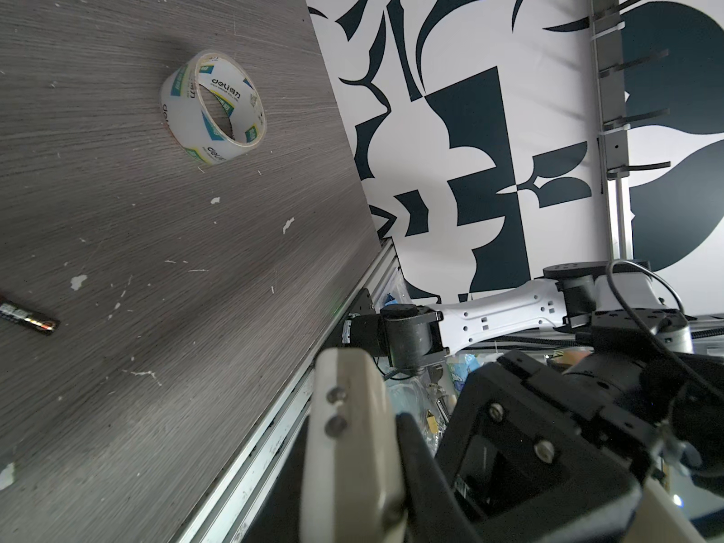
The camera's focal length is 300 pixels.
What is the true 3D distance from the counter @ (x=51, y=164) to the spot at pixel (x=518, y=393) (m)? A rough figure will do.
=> 0.31
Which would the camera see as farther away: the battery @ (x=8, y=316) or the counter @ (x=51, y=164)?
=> counter
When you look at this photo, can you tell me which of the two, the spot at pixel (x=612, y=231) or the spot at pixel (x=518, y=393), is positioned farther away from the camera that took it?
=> spot at pixel (x=612, y=231)
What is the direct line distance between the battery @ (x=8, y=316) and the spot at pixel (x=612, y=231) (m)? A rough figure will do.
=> 0.78
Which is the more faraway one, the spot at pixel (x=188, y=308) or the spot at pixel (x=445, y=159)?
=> spot at pixel (x=445, y=159)
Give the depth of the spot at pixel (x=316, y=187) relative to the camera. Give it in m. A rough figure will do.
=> 0.49
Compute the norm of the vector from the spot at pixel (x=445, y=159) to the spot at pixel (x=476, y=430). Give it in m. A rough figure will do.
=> 0.59
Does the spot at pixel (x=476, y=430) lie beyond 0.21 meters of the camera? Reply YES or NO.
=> NO
